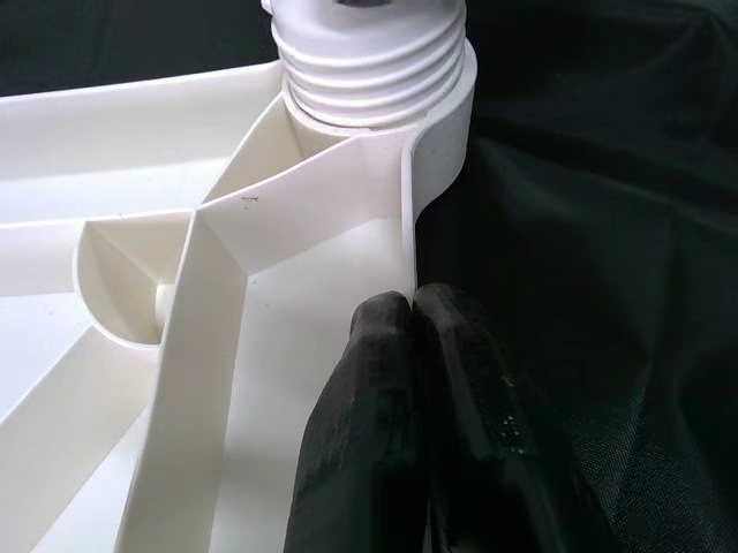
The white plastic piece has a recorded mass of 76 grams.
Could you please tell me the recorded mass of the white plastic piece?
76 grams

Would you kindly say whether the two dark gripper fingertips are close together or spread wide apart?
Close together

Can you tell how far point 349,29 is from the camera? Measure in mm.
115 millimetres.

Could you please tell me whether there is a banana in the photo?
No, there is no banana in the photo.

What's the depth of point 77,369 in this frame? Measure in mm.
132 millimetres.

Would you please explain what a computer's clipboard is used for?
It temporarily holds copied or cut data so that it can be pasted elsewhere.

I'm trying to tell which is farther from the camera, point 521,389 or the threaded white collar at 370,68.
The threaded white collar at 370,68.

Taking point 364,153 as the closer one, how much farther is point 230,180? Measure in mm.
24 millimetres.

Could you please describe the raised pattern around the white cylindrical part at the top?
Horizontal ridges, like screw threads

